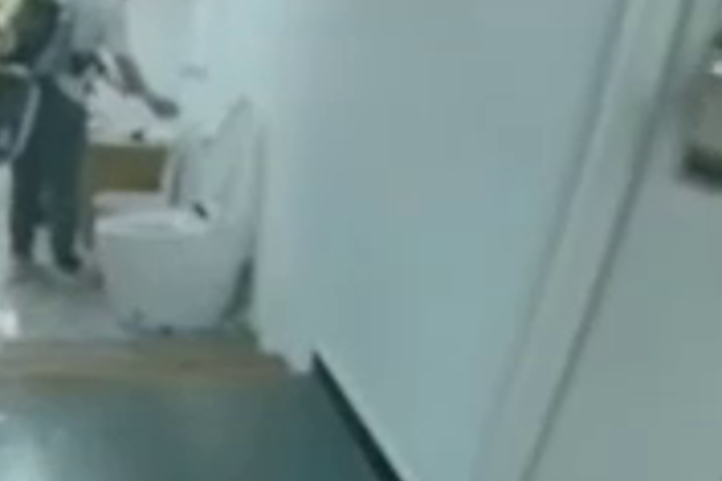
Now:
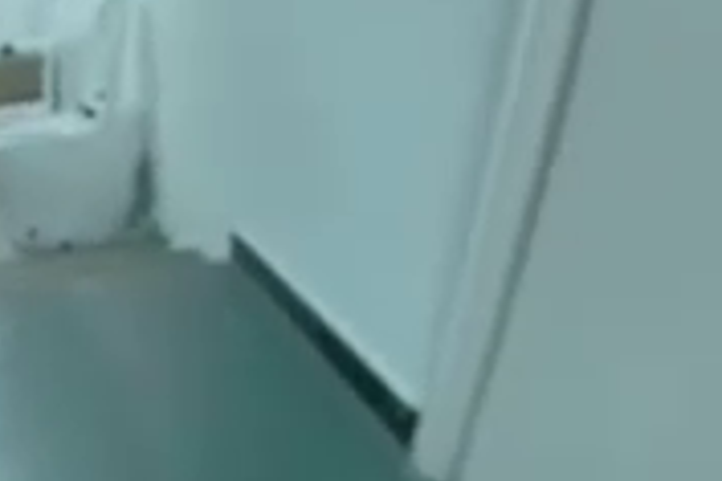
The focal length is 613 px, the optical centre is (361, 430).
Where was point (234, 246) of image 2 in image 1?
[315, 363]
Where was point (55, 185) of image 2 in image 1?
[163, 274]
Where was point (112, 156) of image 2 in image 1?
[218, 258]
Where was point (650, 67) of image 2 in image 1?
[664, 296]
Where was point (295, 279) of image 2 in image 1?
[362, 405]
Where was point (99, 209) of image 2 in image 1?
[201, 304]
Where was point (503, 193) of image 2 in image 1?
[538, 377]
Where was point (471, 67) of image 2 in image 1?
[525, 259]
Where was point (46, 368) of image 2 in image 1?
[134, 454]
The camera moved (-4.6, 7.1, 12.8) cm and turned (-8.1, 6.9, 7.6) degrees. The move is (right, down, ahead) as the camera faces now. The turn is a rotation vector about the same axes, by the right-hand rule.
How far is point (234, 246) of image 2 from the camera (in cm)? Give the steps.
Match in image 1: (315, 363)
Lens distortion: small
Without the rotation = (315, 363) rotated by (8.1, -6.9, -7.6) degrees = (223, 284)
Shift in y = 284 − 246 = 38 px
Pixels from centre = 284 − 430 = -146 px
Depth = (focal length × move down − pixels from centre × move ahead) / shift = (613 × 7.1 − (-146) × 12.8) / 38 = (4352.3 − (-1868.8)) / 38 = 6221.1 / 38 = 163.7 cm
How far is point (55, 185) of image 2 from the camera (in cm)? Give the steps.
Match in image 1: (163, 274)
Lens distortion: too large to triangulate
Depth ≈ 211.9 cm
